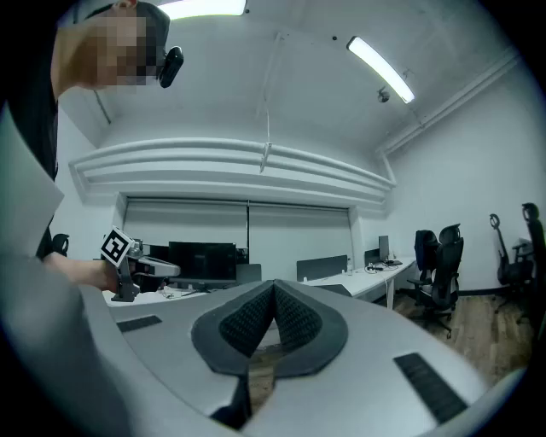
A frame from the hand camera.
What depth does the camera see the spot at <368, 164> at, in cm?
230.3

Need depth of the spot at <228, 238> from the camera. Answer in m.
1.539

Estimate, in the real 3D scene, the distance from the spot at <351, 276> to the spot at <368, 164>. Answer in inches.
92.3

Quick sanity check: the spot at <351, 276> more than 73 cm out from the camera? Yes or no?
yes

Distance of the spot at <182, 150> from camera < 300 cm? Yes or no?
yes

